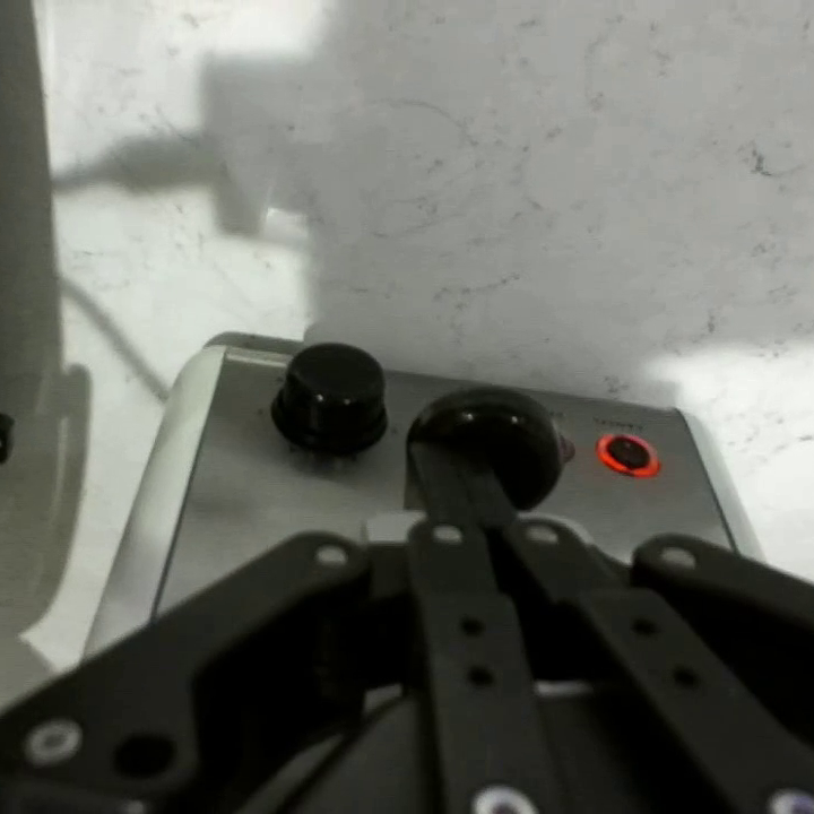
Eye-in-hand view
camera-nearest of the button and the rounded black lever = rounded black lever
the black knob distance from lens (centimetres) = 20.0
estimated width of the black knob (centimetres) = 2.8
